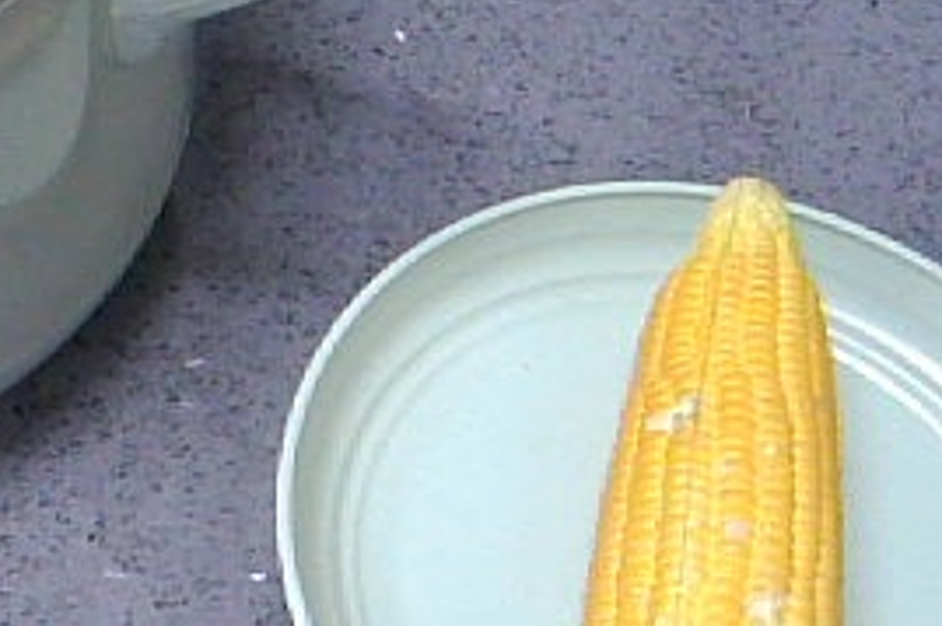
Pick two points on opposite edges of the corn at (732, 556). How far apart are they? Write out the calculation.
Real size ~ 4.9 cm
Edges: (597, 539), (841, 570)
Apparent size = sqrt((841 - 597)**2 + (570 - 539)**2) = 246 px
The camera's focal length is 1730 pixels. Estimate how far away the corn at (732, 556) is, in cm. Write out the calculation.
Depth = focal length * real size / apparent size = 1730 * 4.9 / 246 = 34.5 cm
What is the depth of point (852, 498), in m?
0.406
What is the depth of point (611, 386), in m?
0.418
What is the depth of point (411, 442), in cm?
40.3
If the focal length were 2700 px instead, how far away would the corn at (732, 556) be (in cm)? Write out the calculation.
Depth = focal length * real size / apparent size = 2700 * 4.9 / 246 = 53.8 cm
